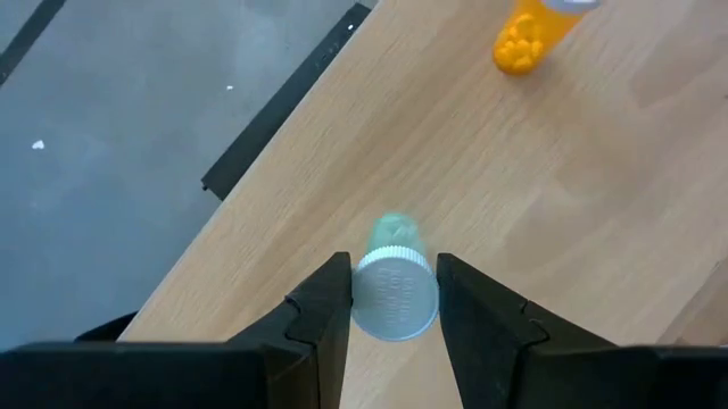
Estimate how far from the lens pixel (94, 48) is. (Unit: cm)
About 91.1 cm
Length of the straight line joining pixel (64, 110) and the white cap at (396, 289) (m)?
About 1.149 m
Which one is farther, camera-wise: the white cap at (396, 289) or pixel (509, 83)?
Pixel (509, 83)
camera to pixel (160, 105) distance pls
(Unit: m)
About 0.892 m
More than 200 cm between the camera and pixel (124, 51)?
No
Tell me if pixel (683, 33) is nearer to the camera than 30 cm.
Yes
